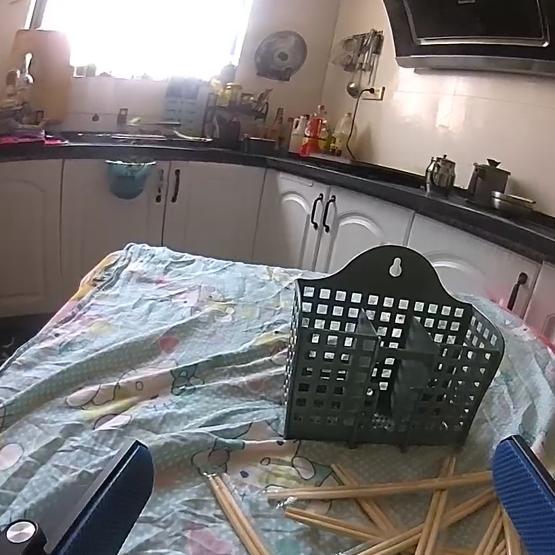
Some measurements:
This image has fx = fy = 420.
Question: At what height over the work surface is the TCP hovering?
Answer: Roughly 143 millimetres.

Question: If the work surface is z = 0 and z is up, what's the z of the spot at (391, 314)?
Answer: Roughly 94 millimetres.

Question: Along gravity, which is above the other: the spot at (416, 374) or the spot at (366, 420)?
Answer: The spot at (416, 374).

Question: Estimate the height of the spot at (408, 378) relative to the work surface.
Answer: Roughly 69 millimetres.

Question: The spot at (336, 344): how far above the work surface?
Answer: Roughly 92 millimetres.

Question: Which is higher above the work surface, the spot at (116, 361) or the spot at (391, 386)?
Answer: The spot at (391, 386).

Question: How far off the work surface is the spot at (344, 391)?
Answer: Roughly 51 millimetres.

